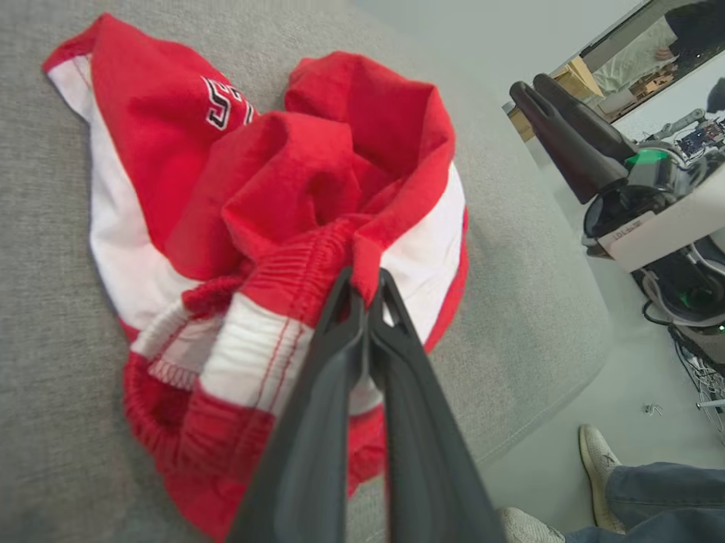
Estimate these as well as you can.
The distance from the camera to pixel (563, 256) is 43.4 cm.
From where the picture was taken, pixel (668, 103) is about 268.7 cm away.
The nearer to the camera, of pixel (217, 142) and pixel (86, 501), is pixel (86, 501).
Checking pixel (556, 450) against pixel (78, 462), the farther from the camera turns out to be pixel (556, 450).
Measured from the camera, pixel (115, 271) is 12.5 cm away.
